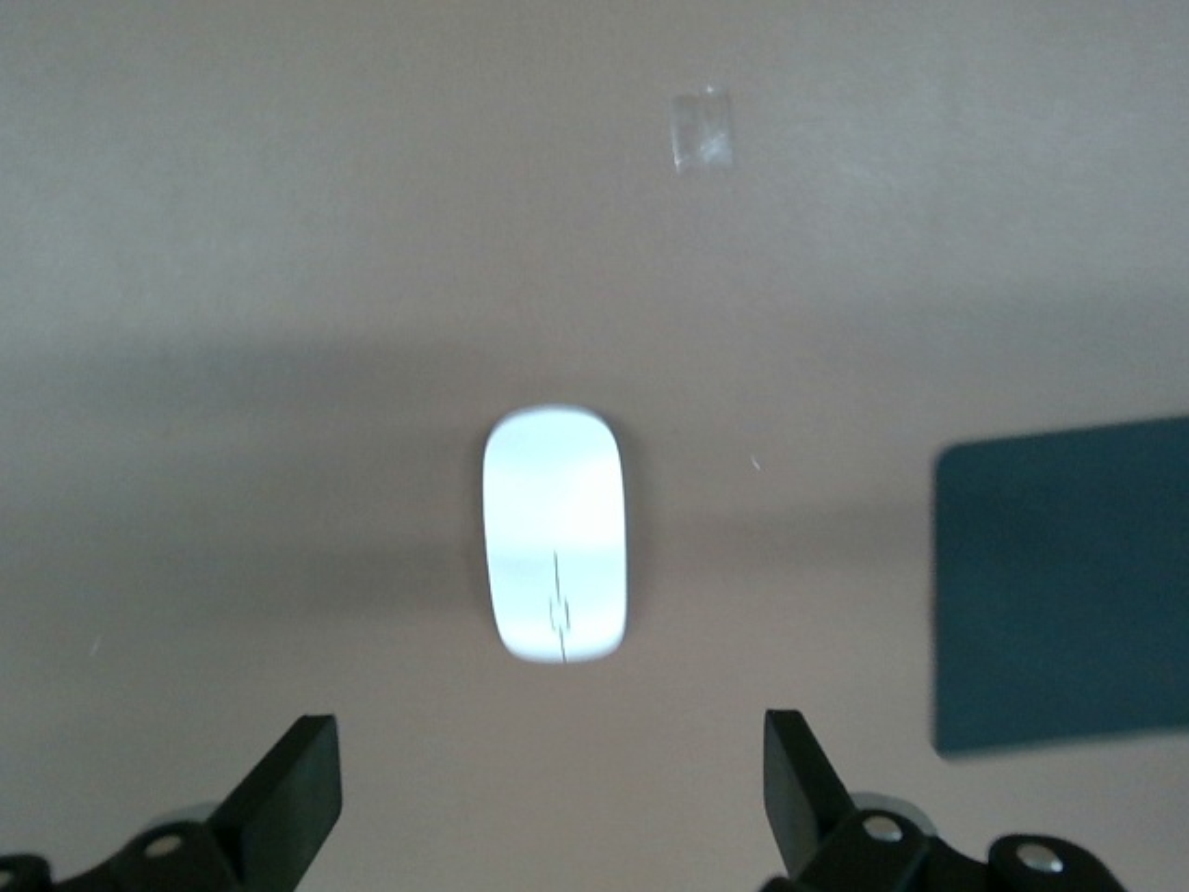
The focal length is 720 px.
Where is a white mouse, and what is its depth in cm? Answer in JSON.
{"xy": [554, 530], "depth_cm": 31.6}
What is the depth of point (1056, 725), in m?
0.358
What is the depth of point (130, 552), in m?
0.318
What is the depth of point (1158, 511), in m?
0.329
